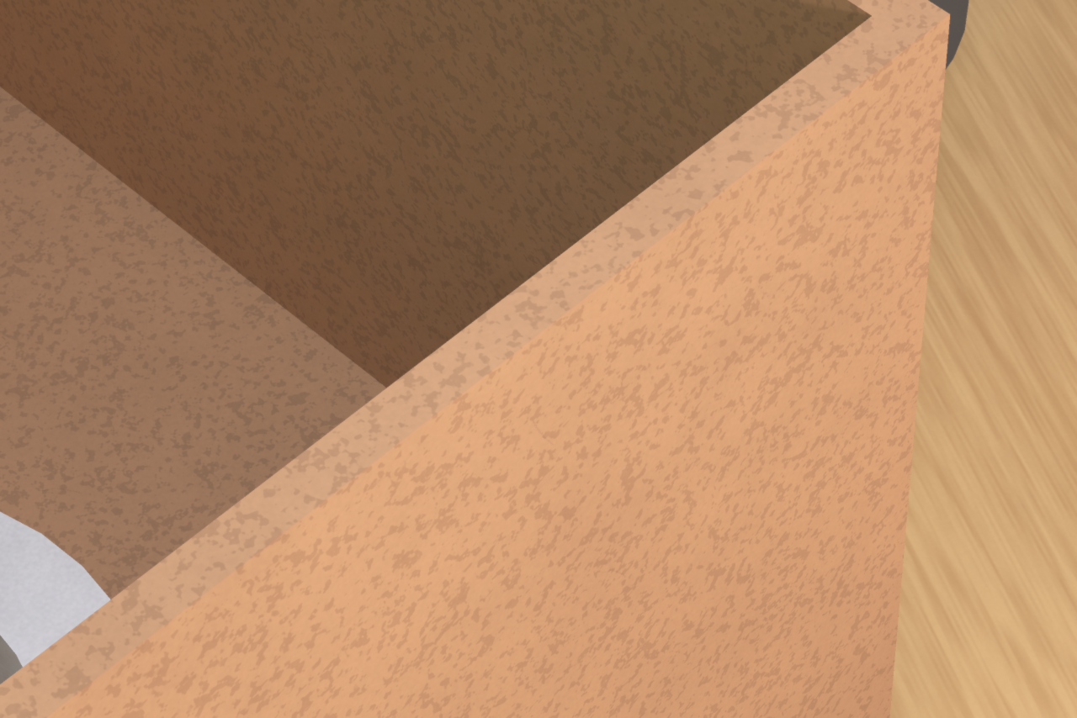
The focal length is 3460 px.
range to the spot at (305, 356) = 63.5 cm
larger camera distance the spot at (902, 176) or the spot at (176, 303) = the spot at (176, 303)
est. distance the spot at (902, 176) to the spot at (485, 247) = 11.8 cm
